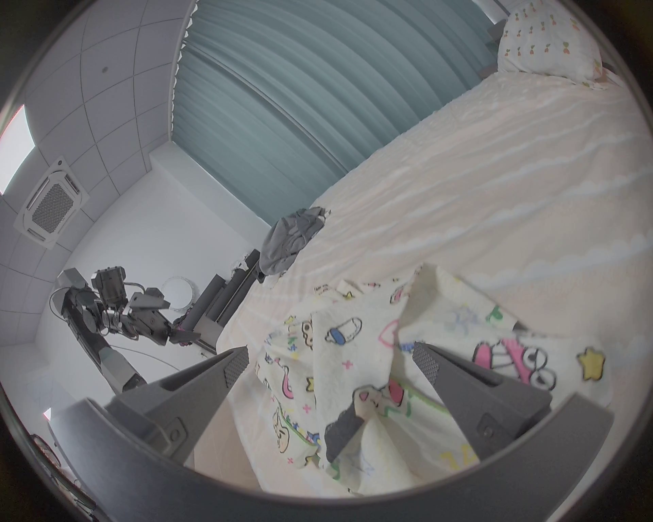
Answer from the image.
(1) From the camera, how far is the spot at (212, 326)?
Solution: 212.6 cm.
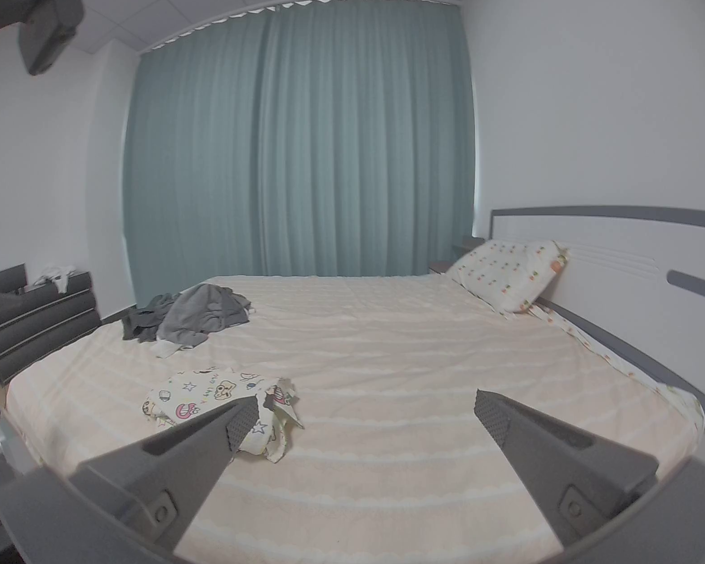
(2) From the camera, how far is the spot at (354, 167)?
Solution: 162.8 cm.
